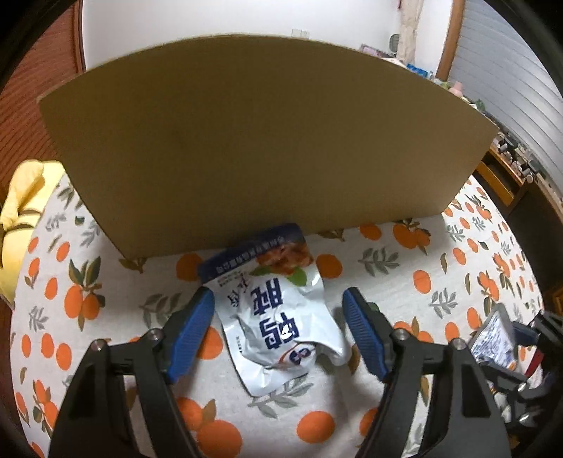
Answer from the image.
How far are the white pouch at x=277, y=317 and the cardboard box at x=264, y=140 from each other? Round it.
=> 8 cm
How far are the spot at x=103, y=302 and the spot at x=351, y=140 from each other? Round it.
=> 18 cm
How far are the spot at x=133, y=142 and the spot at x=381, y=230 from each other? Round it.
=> 18 cm
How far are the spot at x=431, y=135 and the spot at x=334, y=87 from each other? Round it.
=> 7 cm
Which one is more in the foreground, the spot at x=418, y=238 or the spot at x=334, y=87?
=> the spot at x=334, y=87
